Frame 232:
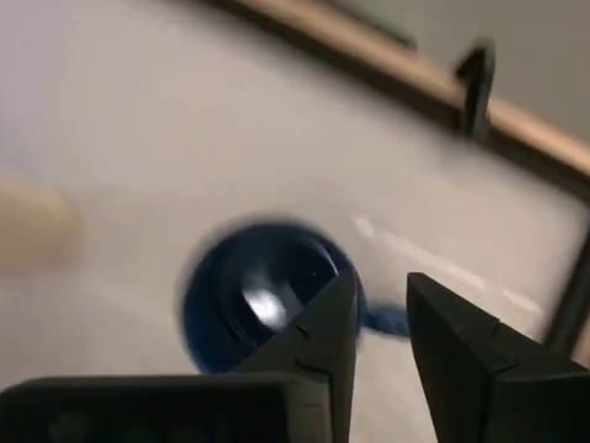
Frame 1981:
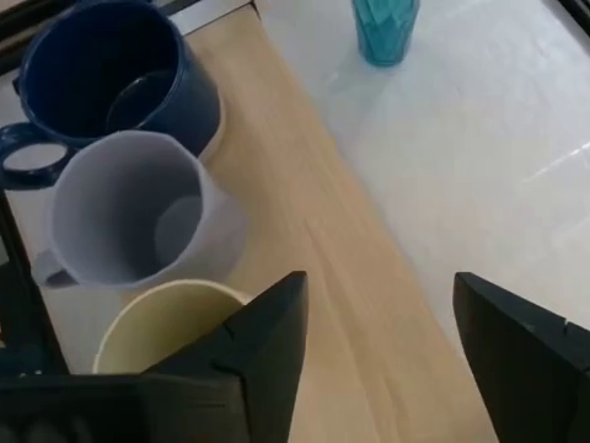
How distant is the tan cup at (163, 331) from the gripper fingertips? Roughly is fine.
130 millimeters.
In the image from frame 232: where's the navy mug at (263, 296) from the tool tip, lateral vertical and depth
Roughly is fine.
Left: 69 millimeters; down: 81 millimeters; forward: 131 millimeters.
